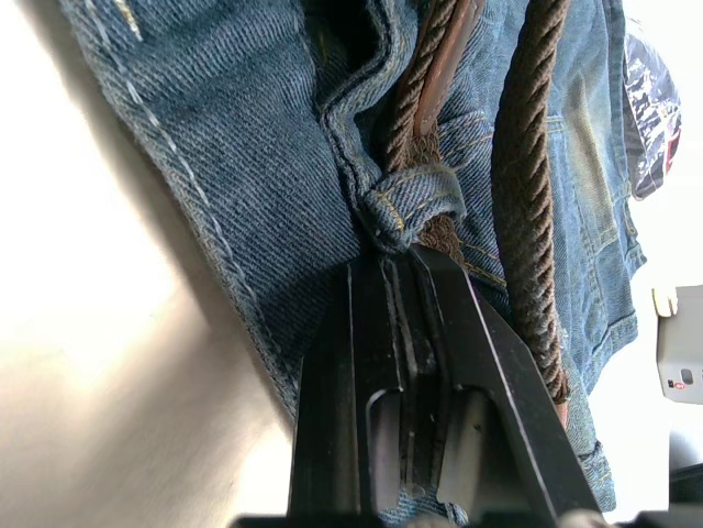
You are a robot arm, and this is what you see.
Prompt: How far back from the lens is pixel (166, 492)? (Unit: cm)
Response: 8.2 cm

Prompt: How far back from the lens is pixel (411, 187)? (Unit: cm)
Response: 9.2 cm

Prompt: How far back from the lens is pixel (49, 363)? (Unit: cm)
Response: 7.0 cm

Prompt: How far back from the lens is pixel (462, 154)? (Unit: cm)
Response: 11.6 cm

Prompt: How far back from the lens is pixel (288, 150)? (Unit: cm)
Response: 8.2 cm

